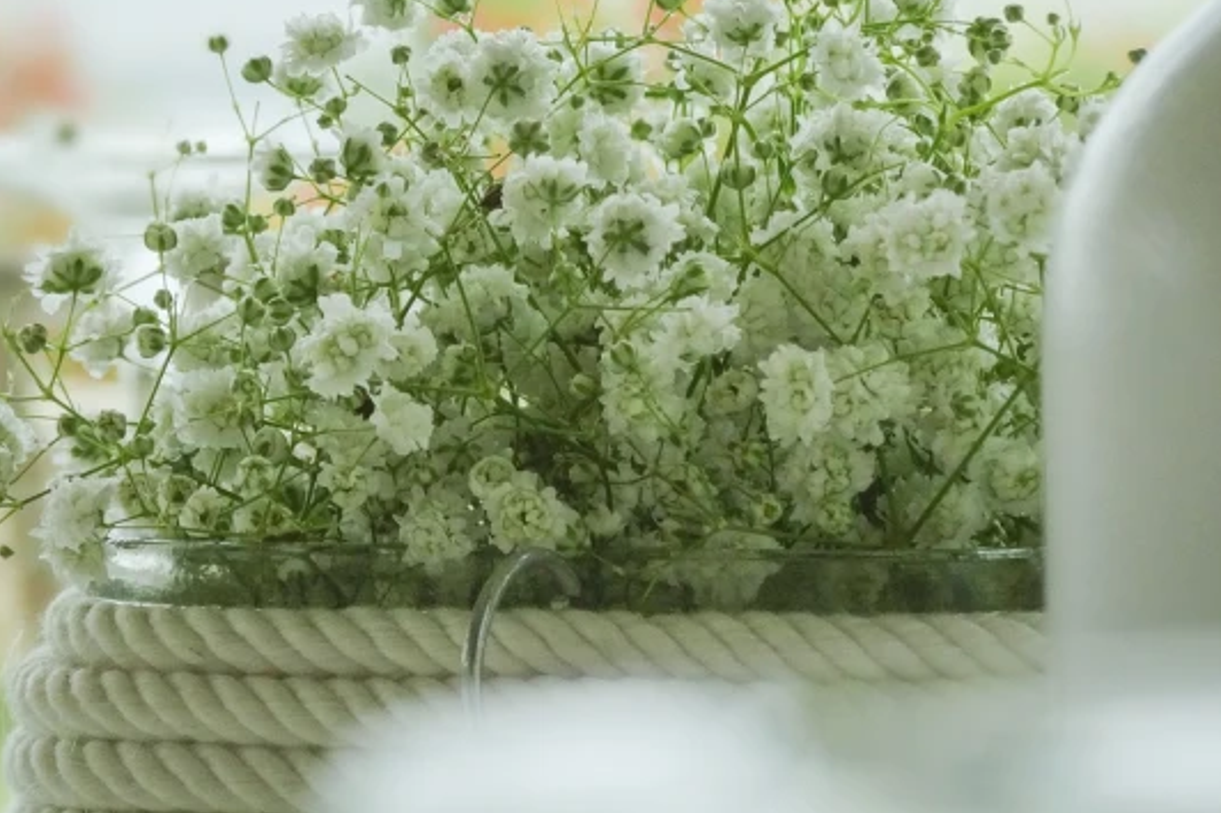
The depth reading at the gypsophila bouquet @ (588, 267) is 35.6 cm.
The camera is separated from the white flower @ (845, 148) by 35.7 cm.
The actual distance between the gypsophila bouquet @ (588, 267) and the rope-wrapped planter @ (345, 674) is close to 5.2 cm.
